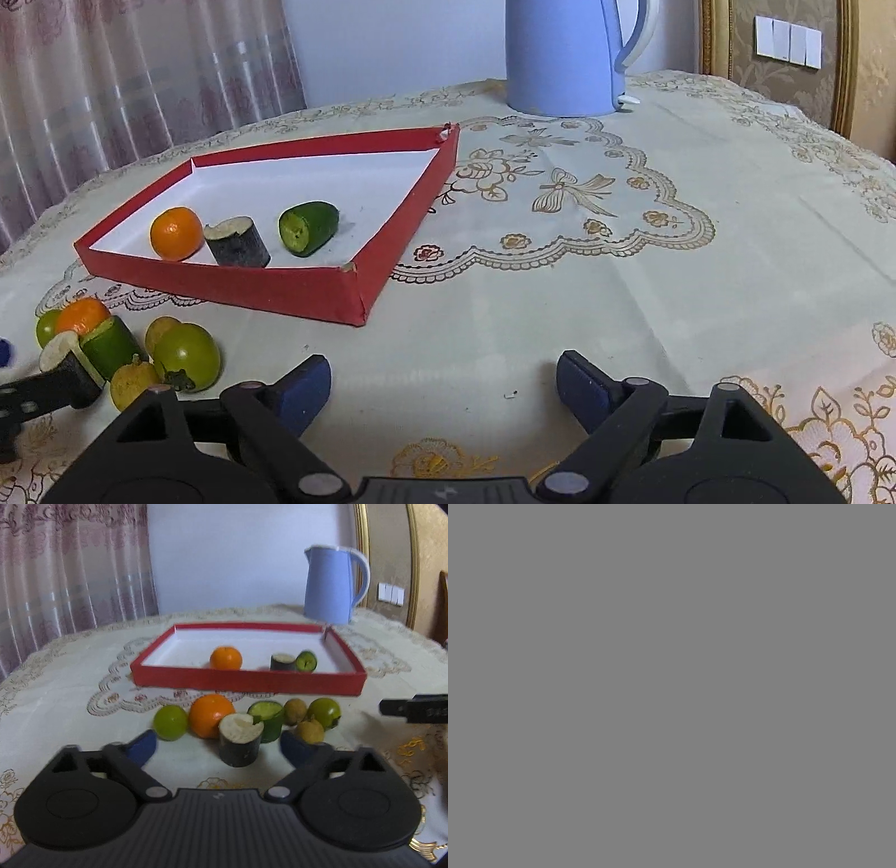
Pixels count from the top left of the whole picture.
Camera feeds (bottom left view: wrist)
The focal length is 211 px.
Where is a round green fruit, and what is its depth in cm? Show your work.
Location: (170, 722)
Opposite edges: (171, 704), (171, 741)
Apparent span = 741 − 704 = 37 px
Real span ≈ 3.4 cm
Depth = focal length × real span ÷ apparent span = 211 × 3.4 ÷ 37 = 19.4 cm
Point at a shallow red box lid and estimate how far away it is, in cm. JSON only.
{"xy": [246, 682], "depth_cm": 24.6}
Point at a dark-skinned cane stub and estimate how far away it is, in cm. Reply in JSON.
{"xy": [283, 661], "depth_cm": 24.9}
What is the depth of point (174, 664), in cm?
32.9
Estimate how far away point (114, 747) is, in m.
0.090
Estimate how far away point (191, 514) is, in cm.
92.6
